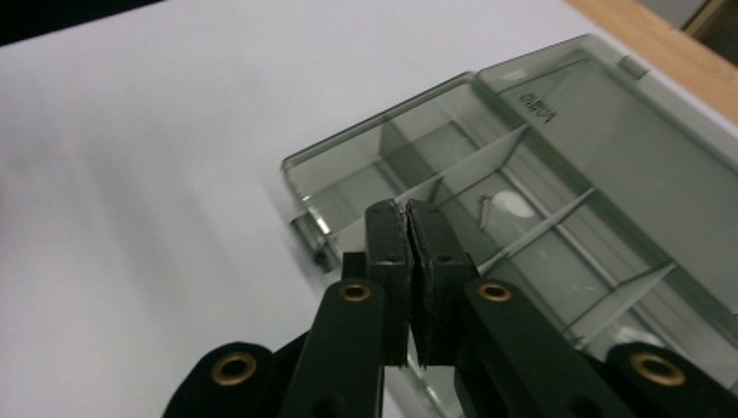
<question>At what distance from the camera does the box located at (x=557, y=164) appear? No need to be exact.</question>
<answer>That's 0.20 metres.</answer>
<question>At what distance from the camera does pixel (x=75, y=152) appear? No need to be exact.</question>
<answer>That's 0.24 metres.</answer>
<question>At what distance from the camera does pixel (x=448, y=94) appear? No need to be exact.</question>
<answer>That's 0.23 metres.</answer>
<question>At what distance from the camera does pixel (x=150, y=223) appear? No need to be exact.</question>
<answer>That's 0.21 metres.</answer>
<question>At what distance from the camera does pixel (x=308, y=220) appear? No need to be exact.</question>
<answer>That's 0.18 metres.</answer>
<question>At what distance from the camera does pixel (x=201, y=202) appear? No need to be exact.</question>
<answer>That's 0.22 metres.</answer>
